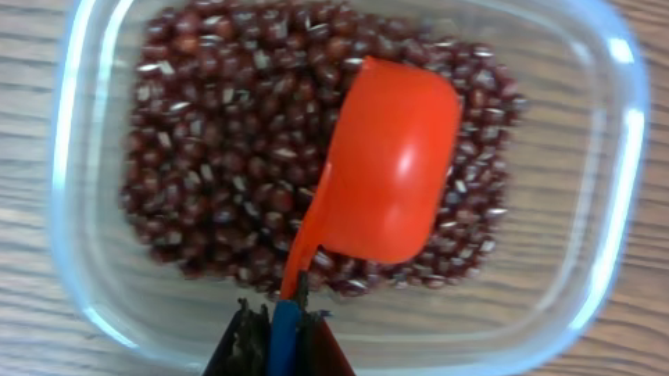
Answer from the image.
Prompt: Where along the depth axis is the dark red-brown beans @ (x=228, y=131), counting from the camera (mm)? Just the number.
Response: 144

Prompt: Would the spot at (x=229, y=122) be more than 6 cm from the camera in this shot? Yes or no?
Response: Yes.

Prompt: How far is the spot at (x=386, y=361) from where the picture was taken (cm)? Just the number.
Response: 21.4

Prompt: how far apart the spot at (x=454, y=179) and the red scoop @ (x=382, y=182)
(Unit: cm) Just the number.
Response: 5.6

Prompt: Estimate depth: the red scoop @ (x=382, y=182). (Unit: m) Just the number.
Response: 0.122

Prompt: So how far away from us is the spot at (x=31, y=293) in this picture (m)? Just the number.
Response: 0.164

